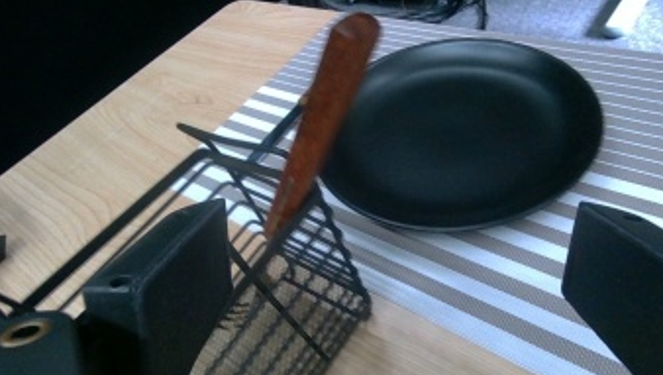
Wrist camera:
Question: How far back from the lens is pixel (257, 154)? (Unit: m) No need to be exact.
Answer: 0.39

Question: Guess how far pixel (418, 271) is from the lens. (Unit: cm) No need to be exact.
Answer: 27

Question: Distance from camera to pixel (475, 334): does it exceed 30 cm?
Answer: no

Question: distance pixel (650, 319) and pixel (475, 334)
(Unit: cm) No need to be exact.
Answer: 18

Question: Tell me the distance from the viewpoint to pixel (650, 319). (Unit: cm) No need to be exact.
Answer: 7

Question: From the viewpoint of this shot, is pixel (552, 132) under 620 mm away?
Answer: yes

